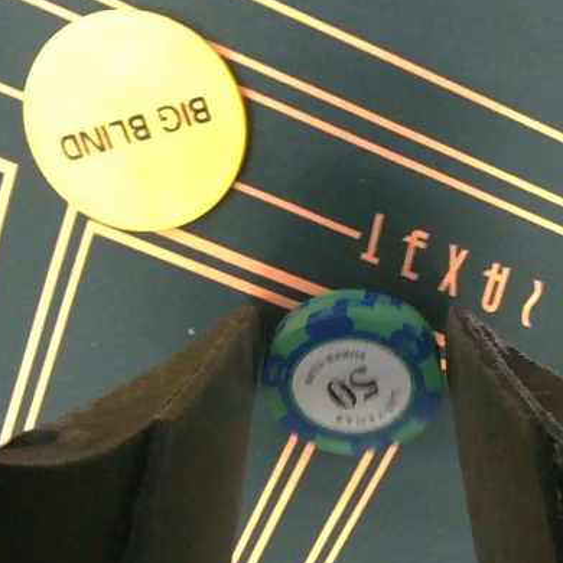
The true width of the yellow disc seen at (x=134, y=117) is 4.8 cm.
The depth at the yellow disc seen at (x=134, y=117) is 13.4 cm.
